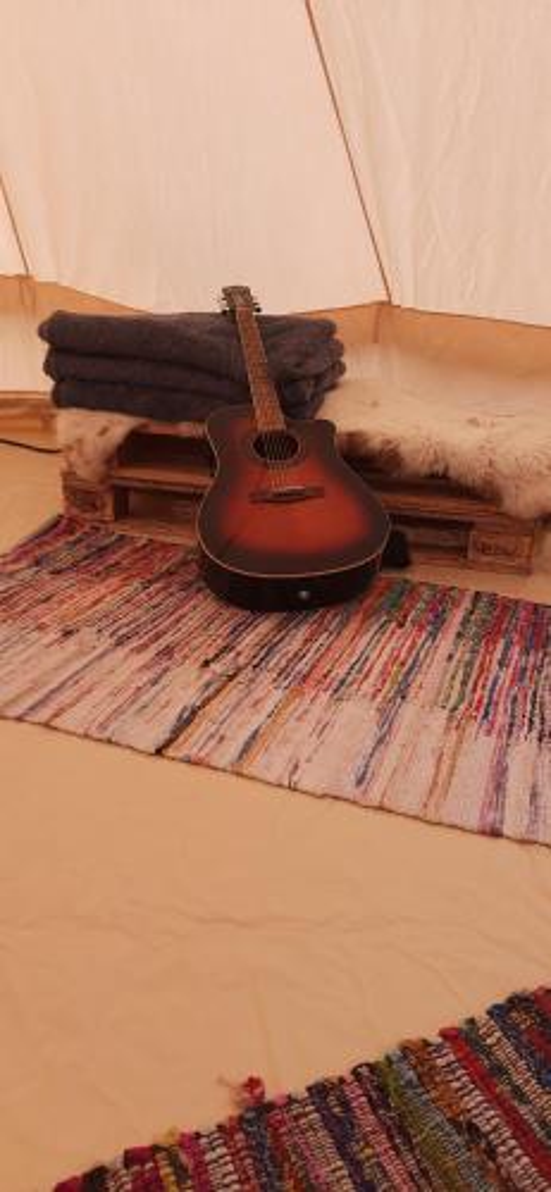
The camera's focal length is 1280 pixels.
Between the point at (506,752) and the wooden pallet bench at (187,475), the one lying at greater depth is the wooden pallet bench at (187,475).
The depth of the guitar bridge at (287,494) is 3.1 m.
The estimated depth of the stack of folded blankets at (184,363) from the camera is 3.4 m.
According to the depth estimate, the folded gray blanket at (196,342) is 3.3 m from the camera.
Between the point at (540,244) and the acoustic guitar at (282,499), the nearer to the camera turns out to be the acoustic guitar at (282,499).
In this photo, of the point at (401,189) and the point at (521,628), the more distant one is the point at (401,189).
